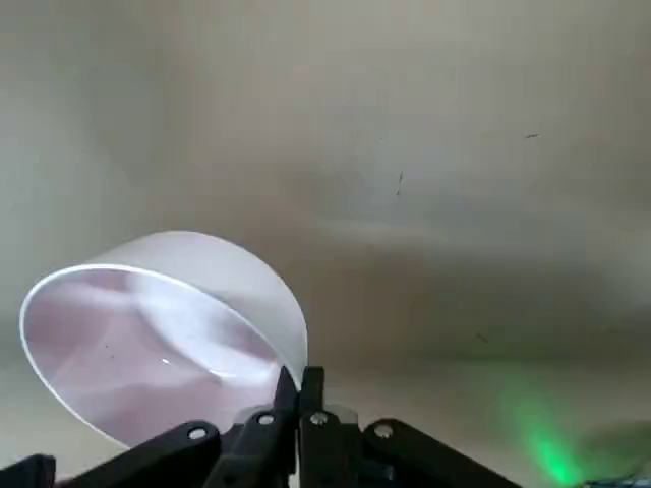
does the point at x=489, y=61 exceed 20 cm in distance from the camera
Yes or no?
Yes
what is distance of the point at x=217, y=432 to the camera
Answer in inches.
I'd say 4.1 in.
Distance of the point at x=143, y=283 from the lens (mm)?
164 mm or so.
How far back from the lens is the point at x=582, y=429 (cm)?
Looks like 51.4 cm.
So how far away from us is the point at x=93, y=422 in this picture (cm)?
The depth is 16.0 cm.
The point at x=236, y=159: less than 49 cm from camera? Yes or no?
Yes
